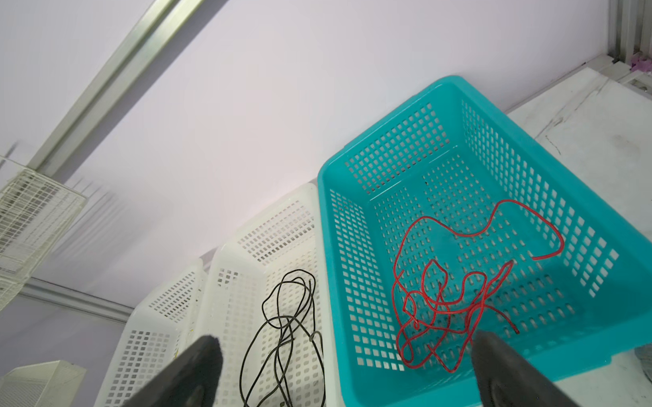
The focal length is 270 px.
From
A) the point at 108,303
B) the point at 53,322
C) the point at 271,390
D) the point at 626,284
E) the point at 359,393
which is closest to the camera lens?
the point at 626,284

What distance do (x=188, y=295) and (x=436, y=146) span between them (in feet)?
2.015

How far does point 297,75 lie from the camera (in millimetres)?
380

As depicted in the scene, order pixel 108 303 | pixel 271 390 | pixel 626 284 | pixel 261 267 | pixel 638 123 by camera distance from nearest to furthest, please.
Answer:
pixel 626 284 < pixel 638 123 < pixel 271 390 < pixel 261 267 < pixel 108 303

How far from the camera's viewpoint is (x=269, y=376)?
1.456 feet

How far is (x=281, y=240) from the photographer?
54.5cm

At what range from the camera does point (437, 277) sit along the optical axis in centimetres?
35.0

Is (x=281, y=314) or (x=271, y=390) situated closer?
(x=271, y=390)

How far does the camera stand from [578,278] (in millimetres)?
245

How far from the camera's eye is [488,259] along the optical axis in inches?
12.67

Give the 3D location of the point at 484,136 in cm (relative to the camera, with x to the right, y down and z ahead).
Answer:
(20.7, -8.2, 33.4)

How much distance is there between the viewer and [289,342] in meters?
0.438

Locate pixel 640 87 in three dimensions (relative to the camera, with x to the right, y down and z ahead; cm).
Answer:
(42.1, -14.5, 32.6)

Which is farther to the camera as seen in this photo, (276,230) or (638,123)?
(276,230)

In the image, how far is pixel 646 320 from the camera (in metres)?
0.155

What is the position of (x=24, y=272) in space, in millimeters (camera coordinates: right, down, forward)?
(-396, 85, 385)

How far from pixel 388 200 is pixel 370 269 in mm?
139

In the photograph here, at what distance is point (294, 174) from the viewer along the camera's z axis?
50.3 cm

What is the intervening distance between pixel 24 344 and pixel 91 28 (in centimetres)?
68.7

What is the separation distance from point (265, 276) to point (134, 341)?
1.103 ft

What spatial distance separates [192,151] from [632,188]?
583 mm

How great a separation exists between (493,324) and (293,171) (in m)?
0.368

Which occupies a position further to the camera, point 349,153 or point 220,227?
point 220,227
